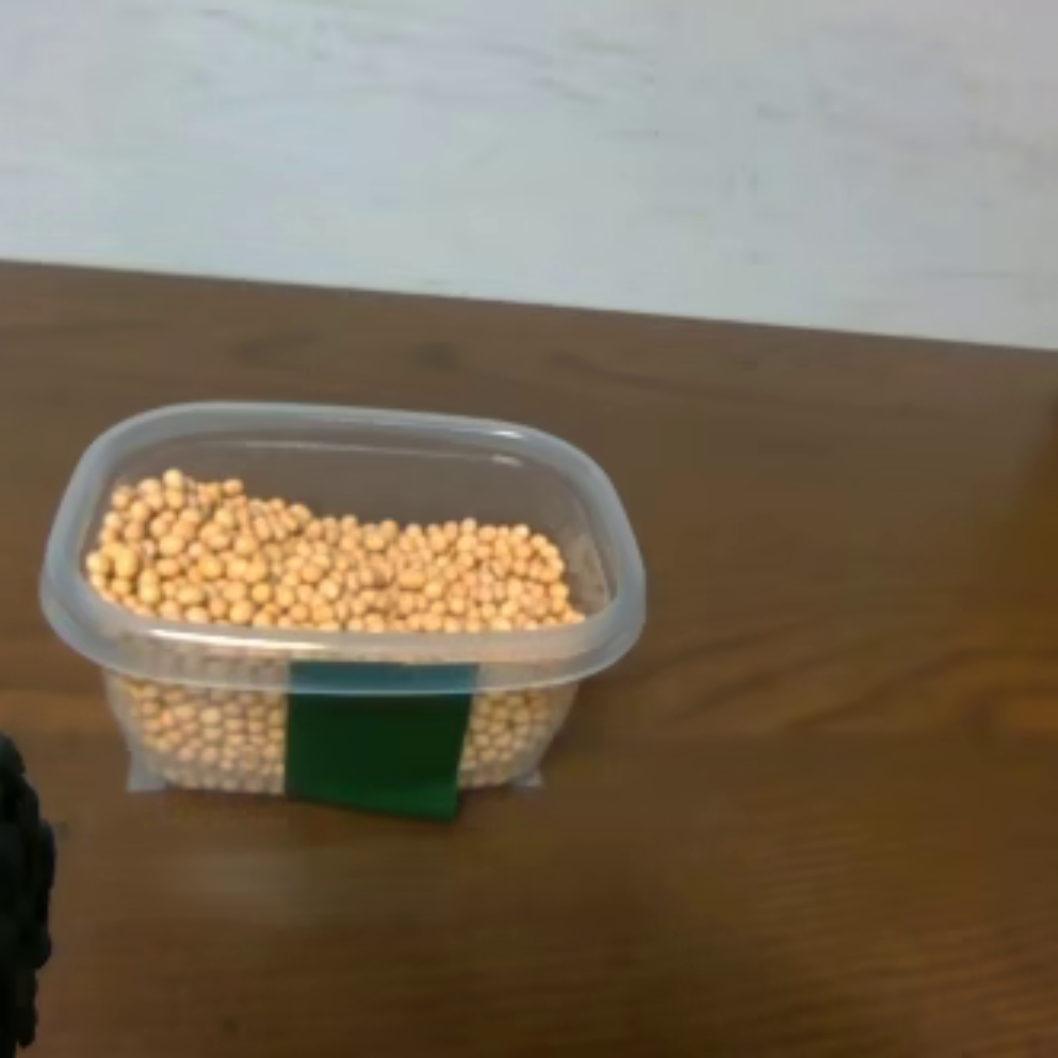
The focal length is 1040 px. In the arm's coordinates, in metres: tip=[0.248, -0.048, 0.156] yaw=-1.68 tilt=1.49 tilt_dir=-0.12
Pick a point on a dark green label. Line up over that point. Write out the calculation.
Dark green label: pixel (372, 759)
Going straight down, the gripper lands: below the picture
Error right in the picture ~ -0.030 m
Error up in the picture ~ 0.142 m
Picture right, in the arm's axes = (cos(yaw), sin(yaw)) = (cos(-1.68), sin(-1.68)) = (-0.109, -0.994)
Picture up, in the arm's axes = (-sin(yaw), cos(yaw)) = (0.994, -0.109)
Move = error right * picture right + error up * picture up = -0.030 * (-0.109, -0.994) + 0.142 * (0.994, -0.109) = (0.144, 0.014) m
Goal = tip + move = (0.248, -0.048) + (0.144, 0.014) = (0.392, -0.034) m
Length of the move = sqrt(0.144**2 + 0.014**2) = 0.145 m
Lined up before moving (within 0.02 m)? 0.145 >= 0.02, so no
